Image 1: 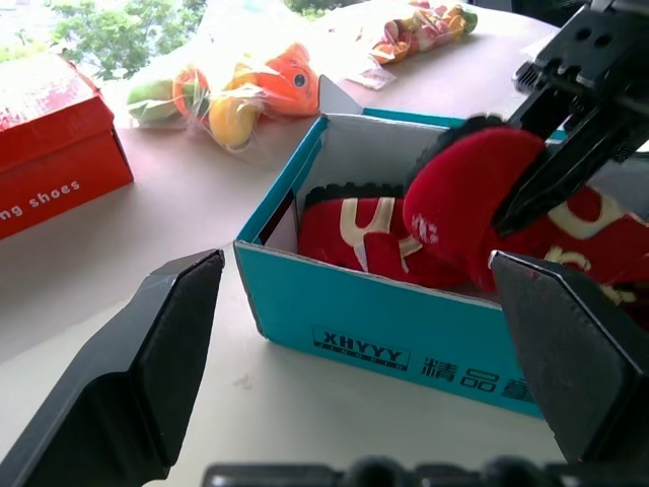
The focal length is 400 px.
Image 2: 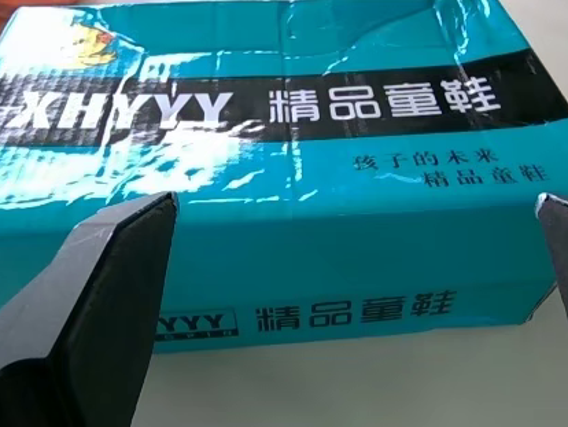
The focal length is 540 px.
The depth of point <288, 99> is 18.6 cm.
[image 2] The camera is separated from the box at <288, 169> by 16.3 cm.
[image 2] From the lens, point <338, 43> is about 20.8 cm away.
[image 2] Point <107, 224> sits 8.1 cm from the camera.
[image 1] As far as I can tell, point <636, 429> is 6.1 cm from the camera.
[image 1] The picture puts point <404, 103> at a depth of 44.3 cm.
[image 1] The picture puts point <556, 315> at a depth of 7.6 cm.
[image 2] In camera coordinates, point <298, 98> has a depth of 18.6 cm.
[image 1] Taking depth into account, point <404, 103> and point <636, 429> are 42.9 cm apart.
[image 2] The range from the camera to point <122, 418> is 7.7 cm.
